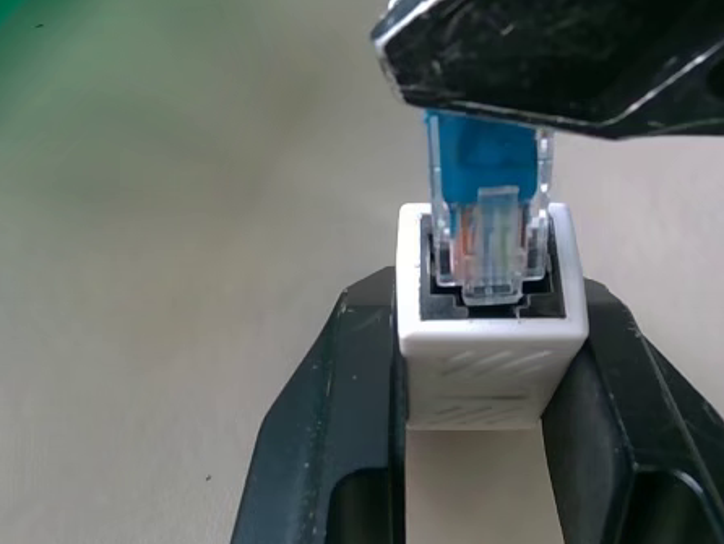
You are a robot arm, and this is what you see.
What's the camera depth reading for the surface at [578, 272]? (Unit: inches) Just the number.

2.9

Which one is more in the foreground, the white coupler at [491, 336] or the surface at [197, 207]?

white coupler at [491, 336]

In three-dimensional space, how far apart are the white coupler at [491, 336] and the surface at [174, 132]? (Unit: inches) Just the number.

2.8

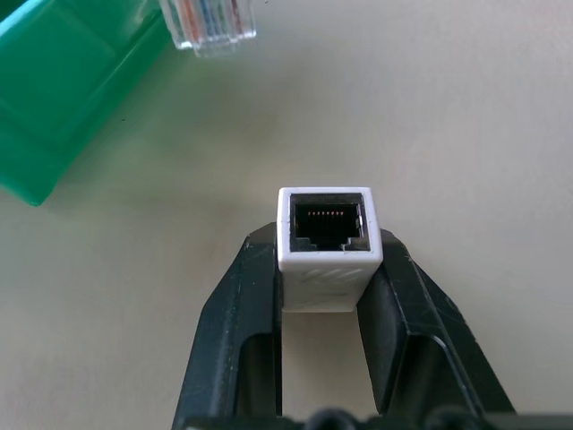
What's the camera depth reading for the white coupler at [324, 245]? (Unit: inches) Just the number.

3.0

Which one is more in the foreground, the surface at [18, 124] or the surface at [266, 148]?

surface at [18, 124]

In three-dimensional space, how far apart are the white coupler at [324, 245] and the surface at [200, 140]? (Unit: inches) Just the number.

2.4

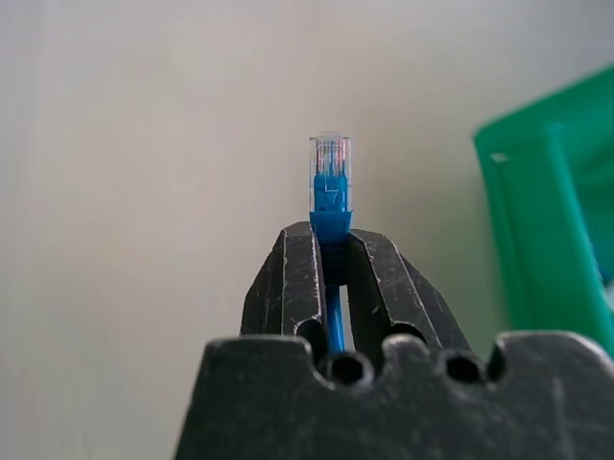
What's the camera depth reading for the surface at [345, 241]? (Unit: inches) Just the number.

3.9

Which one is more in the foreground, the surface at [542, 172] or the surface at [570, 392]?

surface at [570, 392]

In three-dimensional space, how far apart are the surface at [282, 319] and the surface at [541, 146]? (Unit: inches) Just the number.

4.7

